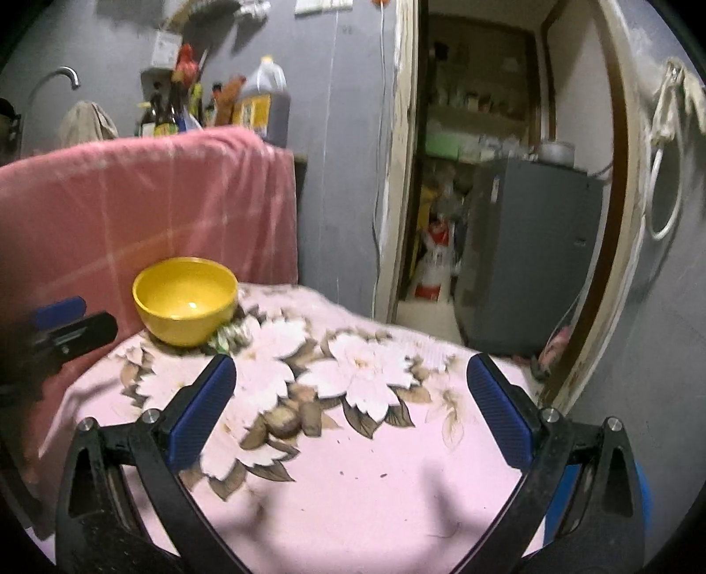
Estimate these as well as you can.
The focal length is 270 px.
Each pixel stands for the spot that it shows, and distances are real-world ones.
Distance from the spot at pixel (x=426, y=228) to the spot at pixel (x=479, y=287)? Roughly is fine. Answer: 57 centimeters
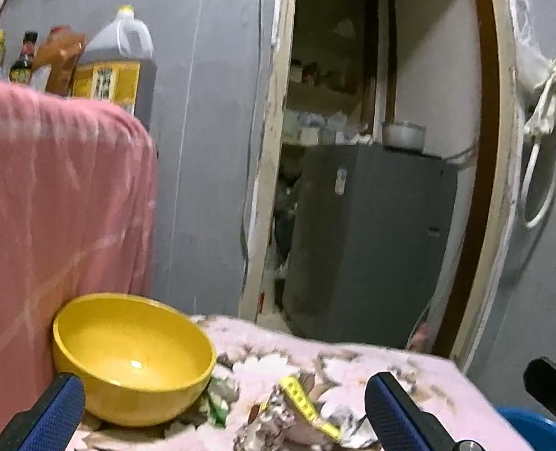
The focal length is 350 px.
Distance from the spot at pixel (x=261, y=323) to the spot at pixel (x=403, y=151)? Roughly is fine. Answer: 99 centimeters
